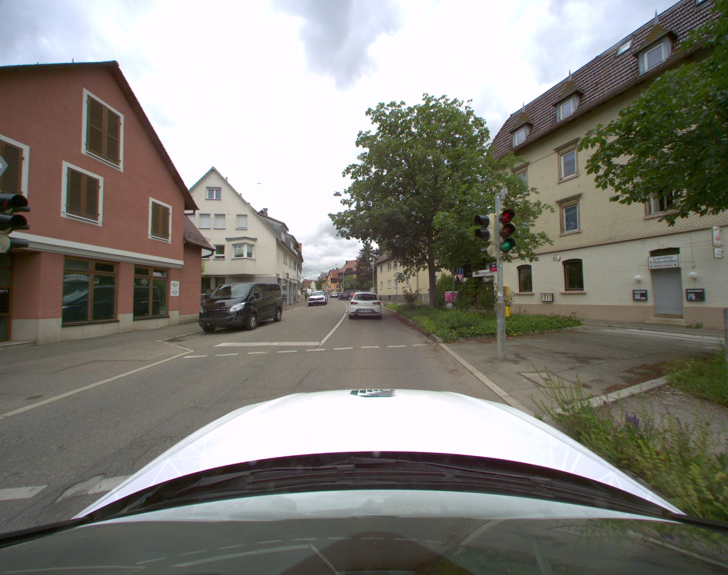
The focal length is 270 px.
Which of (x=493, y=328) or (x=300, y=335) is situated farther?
(x=300, y=335)

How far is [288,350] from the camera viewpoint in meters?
6.70

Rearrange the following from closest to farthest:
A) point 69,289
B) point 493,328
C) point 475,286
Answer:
point 493,328, point 69,289, point 475,286

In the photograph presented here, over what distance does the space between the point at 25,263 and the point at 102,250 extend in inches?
69.0

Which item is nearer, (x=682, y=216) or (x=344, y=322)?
(x=682, y=216)

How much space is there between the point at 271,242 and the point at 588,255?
23.6 meters

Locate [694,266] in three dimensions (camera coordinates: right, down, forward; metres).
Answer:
(14.18, -0.83, 11.88)

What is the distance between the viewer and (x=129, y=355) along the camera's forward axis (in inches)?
253

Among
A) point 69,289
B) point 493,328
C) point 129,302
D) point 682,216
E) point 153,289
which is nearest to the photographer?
point 682,216

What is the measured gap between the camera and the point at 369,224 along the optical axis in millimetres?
11458

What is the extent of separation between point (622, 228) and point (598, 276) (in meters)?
2.67

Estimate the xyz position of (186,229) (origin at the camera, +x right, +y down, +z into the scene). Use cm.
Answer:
(-940, -287, 1404)

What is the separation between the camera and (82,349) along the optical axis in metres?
7.33

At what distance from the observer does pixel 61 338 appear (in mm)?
8342

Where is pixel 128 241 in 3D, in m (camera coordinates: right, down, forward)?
(-9.08, -1.64, 10.29)

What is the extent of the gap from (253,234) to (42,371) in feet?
69.5

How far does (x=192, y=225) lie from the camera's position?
15.0 meters

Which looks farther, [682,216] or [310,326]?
[310,326]

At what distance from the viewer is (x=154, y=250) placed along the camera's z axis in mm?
11433

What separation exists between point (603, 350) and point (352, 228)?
9984mm

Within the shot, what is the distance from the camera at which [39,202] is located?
25.2ft

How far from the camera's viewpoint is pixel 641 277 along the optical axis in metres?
13.3

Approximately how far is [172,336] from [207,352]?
400 cm
